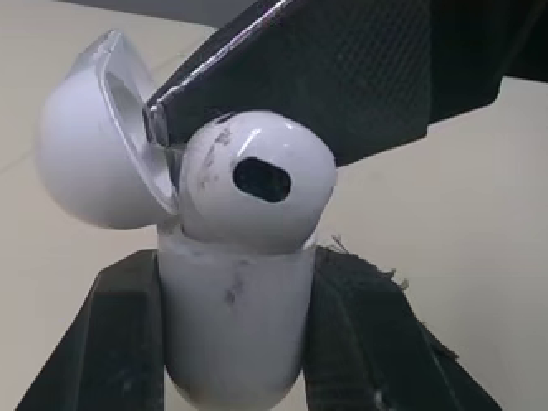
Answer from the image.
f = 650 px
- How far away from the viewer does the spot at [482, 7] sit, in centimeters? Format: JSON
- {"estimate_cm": 10.7}
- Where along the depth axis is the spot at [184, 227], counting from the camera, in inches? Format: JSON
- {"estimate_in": 3.0}
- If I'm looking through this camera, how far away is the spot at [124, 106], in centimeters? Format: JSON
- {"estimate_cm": 7.9}
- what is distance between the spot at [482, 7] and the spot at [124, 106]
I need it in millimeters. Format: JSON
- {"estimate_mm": 61}
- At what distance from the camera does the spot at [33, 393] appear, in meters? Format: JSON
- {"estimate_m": 0.065}
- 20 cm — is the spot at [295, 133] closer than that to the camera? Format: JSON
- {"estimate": true}
